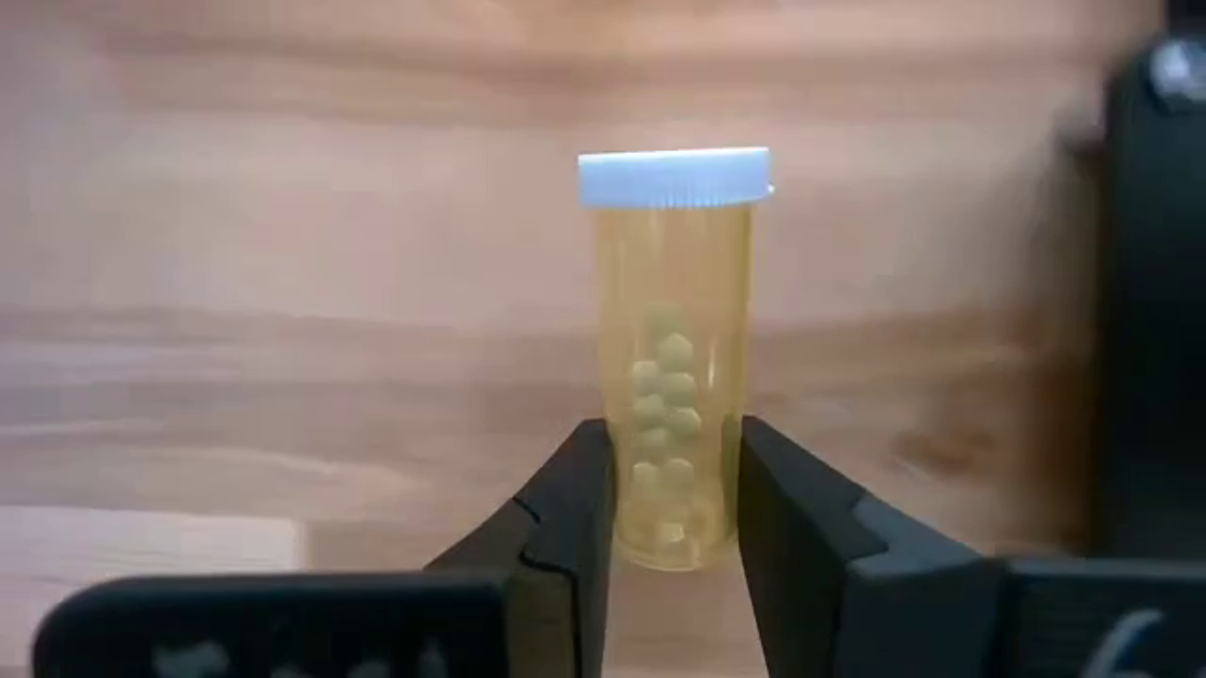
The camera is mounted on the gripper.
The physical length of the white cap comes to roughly 27 millimeters.
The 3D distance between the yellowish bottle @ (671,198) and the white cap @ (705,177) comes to 5 millimeters.
